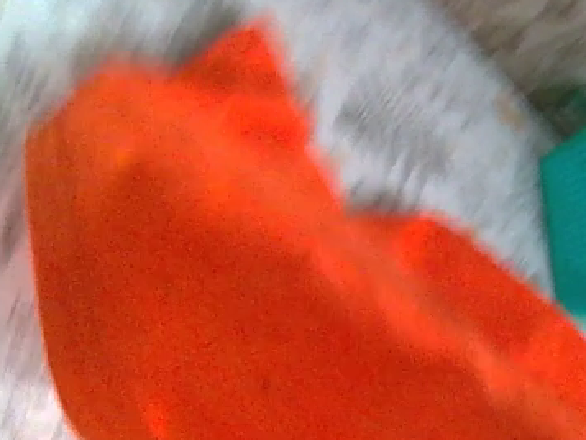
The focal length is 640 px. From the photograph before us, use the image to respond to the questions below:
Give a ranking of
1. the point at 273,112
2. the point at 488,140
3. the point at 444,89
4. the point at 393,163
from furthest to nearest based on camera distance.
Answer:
1. the point at 488,140
2. the point at 444,89
3. the point at 393,163
4. the point at 273,112

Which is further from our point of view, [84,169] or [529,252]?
[529,252]

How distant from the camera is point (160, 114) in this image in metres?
0.306

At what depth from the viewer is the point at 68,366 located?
0.787ft

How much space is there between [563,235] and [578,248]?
1.06 inches

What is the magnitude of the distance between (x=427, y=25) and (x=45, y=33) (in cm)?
39.3

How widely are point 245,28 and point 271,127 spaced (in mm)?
62

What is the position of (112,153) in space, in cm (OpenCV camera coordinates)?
(-7.4, -2.7, 28.2)

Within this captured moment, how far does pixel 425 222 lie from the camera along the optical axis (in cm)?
46.4

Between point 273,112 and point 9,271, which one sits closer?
point 9,271

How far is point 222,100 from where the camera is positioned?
353 millimetres

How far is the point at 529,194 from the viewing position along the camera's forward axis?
2.263 feet

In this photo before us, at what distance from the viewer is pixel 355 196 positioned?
1.421ft

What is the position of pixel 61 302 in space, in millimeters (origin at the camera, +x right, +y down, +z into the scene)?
(-85, 31, 250)

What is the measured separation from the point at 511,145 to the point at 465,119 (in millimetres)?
107

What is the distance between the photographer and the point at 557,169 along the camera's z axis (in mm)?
703

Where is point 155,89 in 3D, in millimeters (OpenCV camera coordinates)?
(-63, -60, 317)

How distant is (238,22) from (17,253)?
201 mm

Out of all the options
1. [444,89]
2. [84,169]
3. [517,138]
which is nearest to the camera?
[84,169]

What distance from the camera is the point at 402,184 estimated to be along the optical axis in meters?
0.486

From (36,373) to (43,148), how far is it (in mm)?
89

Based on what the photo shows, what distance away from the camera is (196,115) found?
0.325 metres

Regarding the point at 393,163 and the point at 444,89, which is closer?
the point at 393,163
